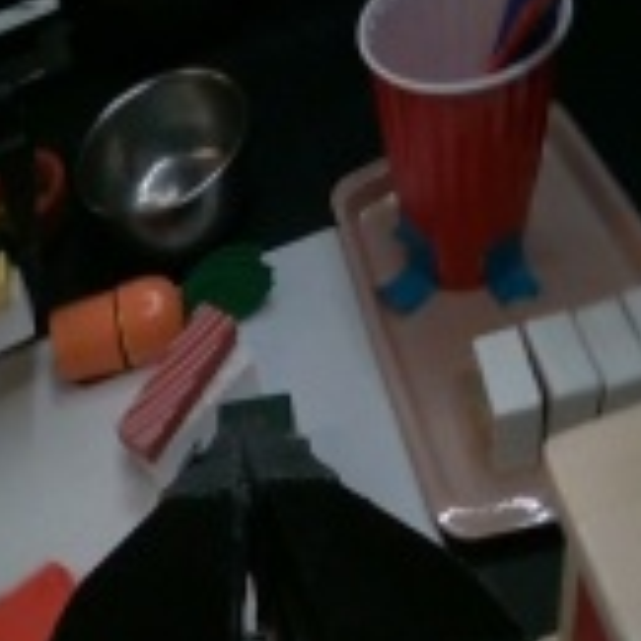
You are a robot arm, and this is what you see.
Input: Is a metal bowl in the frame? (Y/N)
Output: Y
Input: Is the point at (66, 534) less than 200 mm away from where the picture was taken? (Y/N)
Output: N
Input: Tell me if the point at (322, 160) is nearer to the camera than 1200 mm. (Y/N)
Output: Y
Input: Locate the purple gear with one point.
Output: purple gear not found
